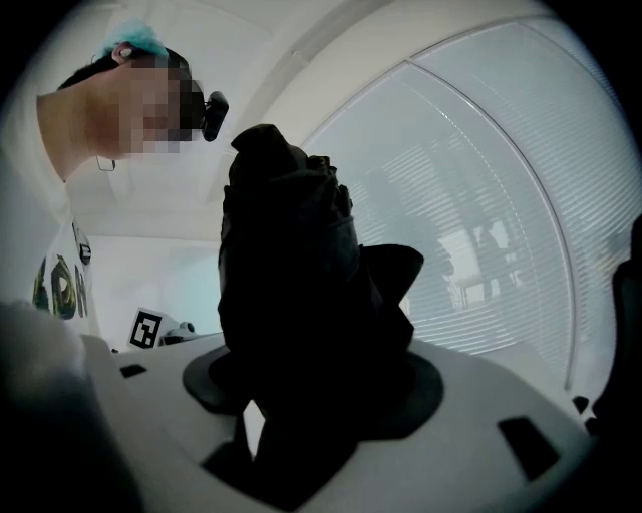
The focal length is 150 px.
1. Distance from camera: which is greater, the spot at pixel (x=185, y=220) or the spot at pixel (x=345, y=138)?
The spot at pixel (x=185, y=220)
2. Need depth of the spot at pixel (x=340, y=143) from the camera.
84.0 centimeters
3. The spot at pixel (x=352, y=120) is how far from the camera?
77.1 centimeters
